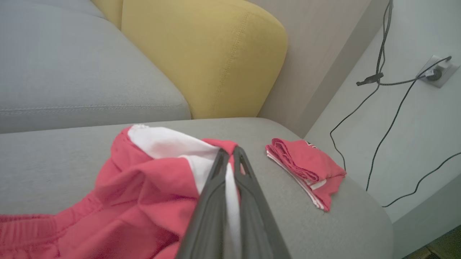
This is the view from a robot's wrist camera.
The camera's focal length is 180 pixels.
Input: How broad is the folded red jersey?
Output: around 6.3 inches
